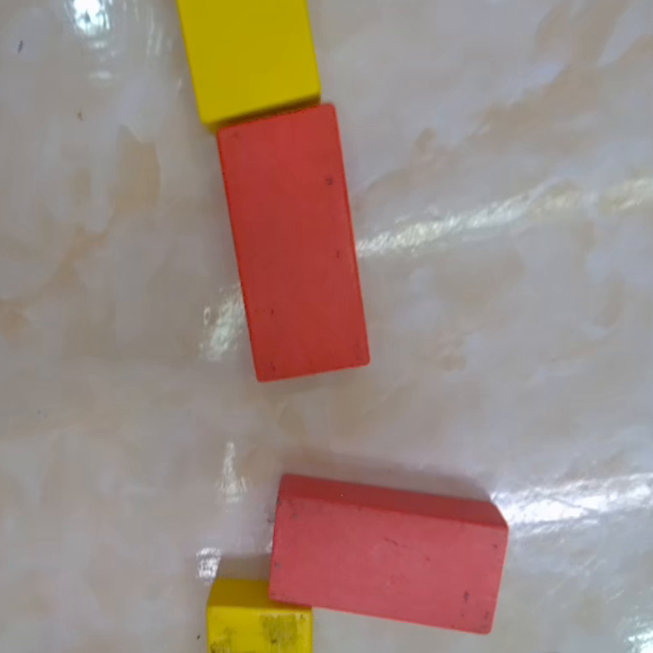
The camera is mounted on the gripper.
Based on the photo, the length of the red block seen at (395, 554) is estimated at 6.0 cm.
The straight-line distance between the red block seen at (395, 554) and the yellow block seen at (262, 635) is 4.4 cm.
